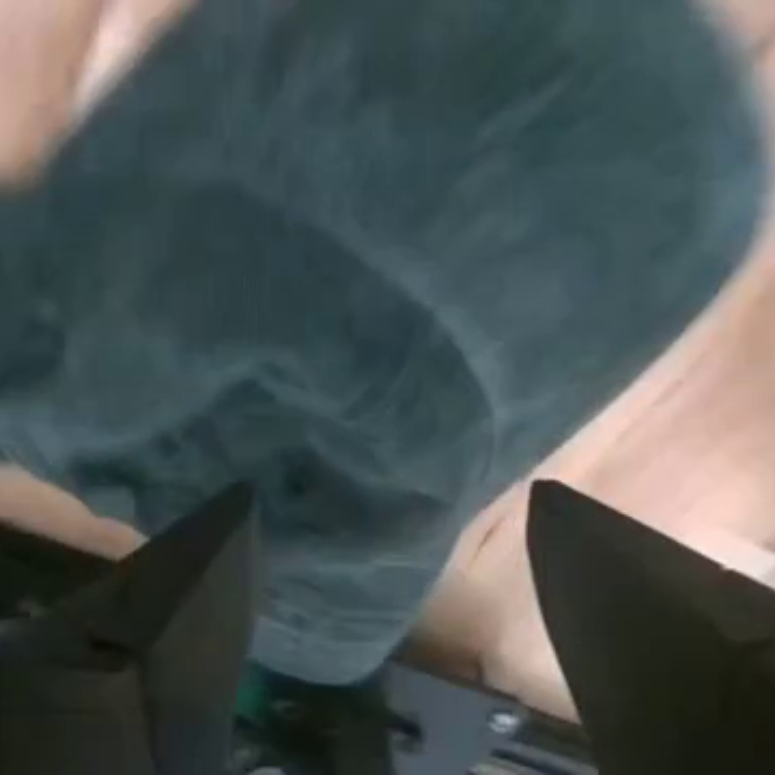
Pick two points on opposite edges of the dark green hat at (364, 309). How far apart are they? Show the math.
True size: about 15.0 cm
Edges: (116, 83), (535, 466)
Size in pixels = sqrt((535 - 116)^2 + (466 - 83)^2) = 568 px
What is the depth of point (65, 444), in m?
0.153
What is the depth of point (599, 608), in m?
0.084
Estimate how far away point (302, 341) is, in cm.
14.7
